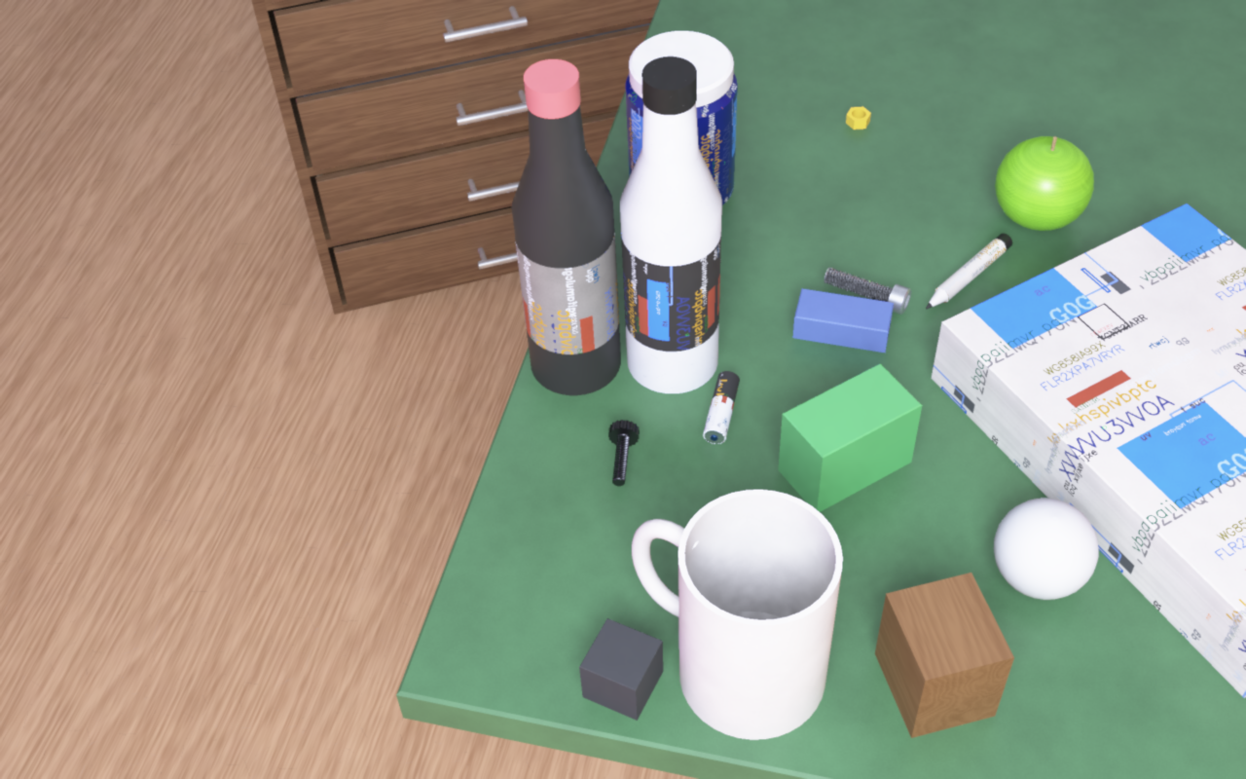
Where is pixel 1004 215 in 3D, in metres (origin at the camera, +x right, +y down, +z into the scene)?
(0.272, -0.124, 1.045)

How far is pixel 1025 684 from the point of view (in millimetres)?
801

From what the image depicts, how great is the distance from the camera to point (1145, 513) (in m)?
0.806

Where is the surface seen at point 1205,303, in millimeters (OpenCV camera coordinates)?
(362, -53, 908)

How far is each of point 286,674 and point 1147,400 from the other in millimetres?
1144

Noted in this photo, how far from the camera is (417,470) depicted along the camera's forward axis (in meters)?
1.895

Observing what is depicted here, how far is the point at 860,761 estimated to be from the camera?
774 mm

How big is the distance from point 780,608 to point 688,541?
11.0 cm

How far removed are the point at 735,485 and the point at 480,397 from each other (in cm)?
110.9

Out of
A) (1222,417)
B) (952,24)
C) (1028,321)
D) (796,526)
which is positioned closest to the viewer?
(796,526)

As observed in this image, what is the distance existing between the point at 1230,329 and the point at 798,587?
0.326 meters

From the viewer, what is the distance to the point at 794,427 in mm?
854

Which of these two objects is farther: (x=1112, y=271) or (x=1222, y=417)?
(x=1112, y=271)

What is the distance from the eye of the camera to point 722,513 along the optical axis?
75.5cm

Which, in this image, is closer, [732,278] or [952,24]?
[732,278]

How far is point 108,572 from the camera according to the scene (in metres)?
1.807

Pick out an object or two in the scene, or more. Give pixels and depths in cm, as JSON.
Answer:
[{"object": "bolt", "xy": [622, 441], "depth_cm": 90.5}, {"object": "block", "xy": [942, 654], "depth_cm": 74.5}]

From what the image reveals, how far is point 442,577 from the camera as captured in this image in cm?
86.0
